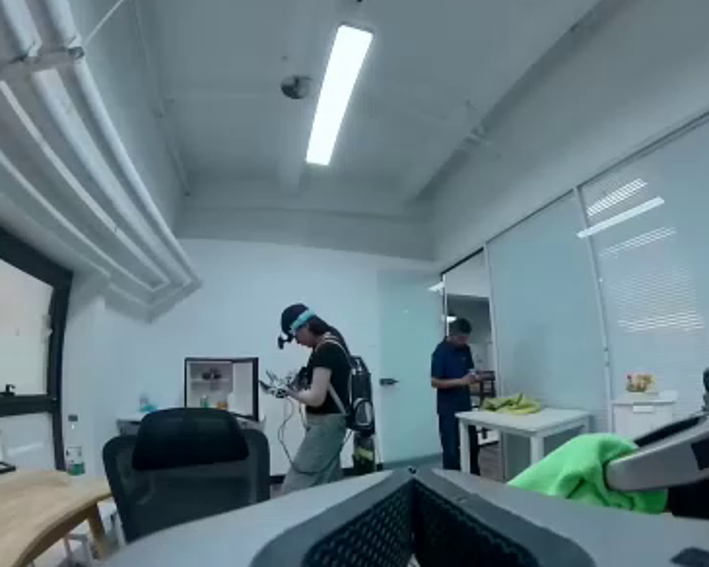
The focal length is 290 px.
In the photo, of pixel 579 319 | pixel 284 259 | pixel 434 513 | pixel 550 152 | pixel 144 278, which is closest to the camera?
pixel 434 513

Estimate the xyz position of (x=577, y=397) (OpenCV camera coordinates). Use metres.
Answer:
(1.660, 0.827, 1.682)

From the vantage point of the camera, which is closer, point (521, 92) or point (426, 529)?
point (426, 529)

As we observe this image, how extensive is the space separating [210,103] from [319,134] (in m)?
1.210

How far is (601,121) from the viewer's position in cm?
169.9

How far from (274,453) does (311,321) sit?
6.556 feet

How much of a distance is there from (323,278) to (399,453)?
2311 mm

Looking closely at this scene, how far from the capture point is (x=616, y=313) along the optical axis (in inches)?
59.64

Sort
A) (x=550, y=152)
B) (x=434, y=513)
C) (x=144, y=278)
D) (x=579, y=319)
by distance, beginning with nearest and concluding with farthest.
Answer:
(x=434, y=513) → (x=579, y=319) → (x=550, y=152) → (x=144, y=278)

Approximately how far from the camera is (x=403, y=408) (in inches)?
129.16

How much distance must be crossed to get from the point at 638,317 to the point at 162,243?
3522mm

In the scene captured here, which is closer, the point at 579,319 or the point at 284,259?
the point at 579,319

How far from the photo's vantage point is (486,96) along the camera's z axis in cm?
253.0

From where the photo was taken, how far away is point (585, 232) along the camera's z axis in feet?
5.971

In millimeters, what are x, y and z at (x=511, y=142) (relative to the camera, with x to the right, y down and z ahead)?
(1577, -1544, 2704)

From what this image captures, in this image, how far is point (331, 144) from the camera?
2.484 metres

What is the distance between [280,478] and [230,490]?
2.467 metres

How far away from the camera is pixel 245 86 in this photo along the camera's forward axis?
2.438m

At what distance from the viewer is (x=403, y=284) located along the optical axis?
3.809m

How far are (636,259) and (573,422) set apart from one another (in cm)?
120.8

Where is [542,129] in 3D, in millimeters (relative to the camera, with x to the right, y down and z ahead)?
(1683, -1530, 2289)

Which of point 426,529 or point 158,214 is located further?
point 158,214

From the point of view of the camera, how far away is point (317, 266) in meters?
3.631
